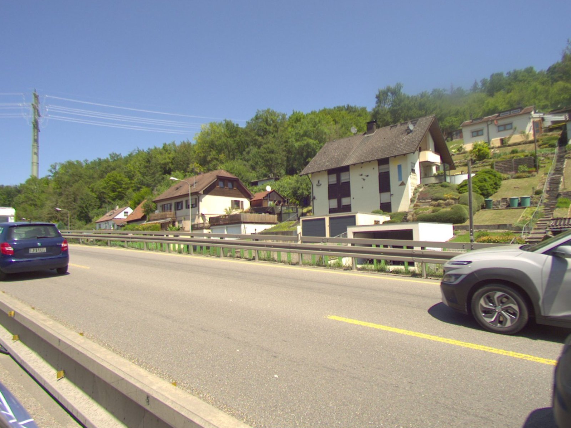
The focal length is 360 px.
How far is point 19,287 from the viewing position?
25.6 feet

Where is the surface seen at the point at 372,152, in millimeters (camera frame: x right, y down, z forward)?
(9287, -6383, 38295)

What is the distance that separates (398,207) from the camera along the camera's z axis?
3556 centimetres

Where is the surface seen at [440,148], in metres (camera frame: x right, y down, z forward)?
(17.70, -7.28, 41.11)

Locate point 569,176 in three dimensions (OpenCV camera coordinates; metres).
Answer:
(28.08, -3.58, 35.75)

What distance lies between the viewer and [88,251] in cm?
865

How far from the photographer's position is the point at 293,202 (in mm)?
52795

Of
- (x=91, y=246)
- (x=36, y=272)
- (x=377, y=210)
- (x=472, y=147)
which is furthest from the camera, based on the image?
(x=472, y=147)

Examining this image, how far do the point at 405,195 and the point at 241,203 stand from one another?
1014 inches

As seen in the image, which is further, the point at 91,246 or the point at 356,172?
the point at 356,172

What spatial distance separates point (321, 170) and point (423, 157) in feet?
36.1

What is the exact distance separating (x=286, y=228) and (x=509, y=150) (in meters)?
34.9

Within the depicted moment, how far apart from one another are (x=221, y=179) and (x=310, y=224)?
21980mm

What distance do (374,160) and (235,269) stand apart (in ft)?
94.2

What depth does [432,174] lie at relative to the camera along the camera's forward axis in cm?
3962

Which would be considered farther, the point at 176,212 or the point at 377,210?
the point at 176,212

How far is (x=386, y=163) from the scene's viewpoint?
36618 mm

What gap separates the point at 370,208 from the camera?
37.6 metres

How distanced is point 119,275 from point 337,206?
32471 millimetres

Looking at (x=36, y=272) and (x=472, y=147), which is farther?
(x=472, y=147)

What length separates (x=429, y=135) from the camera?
40021 mm

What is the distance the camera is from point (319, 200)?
42.2 meters

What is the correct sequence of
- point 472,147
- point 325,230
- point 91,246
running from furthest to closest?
point 472,147 > point 325,230 > point 91,246
